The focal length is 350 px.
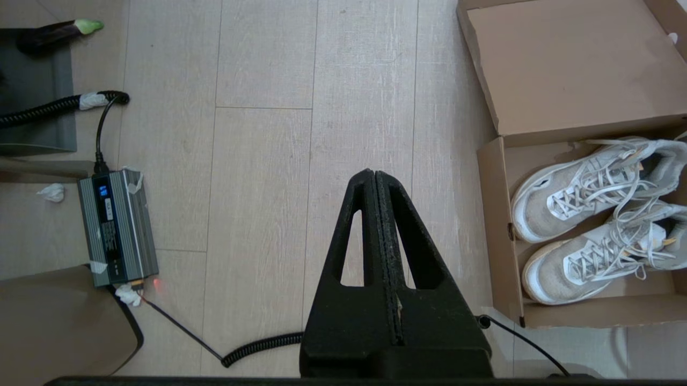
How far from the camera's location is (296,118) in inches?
28.00

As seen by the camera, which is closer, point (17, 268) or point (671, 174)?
point (671, 174)

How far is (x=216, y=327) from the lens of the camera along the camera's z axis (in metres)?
0.707

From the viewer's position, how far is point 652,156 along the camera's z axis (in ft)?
1.888

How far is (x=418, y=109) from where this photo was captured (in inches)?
27.46

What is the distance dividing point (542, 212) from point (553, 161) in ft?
0.402

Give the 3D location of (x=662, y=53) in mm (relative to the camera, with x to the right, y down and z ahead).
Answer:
(551, -251, 595)

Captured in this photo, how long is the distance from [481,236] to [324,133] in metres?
0.370

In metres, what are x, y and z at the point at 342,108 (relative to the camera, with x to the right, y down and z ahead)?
(-0.002, -0.182, 0.707)

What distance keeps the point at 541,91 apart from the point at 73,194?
954mm

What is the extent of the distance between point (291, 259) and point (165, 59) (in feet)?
1.631

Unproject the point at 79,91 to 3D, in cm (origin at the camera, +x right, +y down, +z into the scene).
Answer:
(-56.6, -22.8, 73.9)

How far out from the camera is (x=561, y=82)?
0.587 meters

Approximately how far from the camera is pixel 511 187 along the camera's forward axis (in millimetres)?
669

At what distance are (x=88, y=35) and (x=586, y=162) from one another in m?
1.028

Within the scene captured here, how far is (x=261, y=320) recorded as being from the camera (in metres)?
0.700

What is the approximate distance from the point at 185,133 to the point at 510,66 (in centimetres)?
64.0

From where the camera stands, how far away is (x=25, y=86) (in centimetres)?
73.2

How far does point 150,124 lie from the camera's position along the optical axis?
72.6 centimetres

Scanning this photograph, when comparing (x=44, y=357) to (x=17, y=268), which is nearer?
(x=44, y=357)
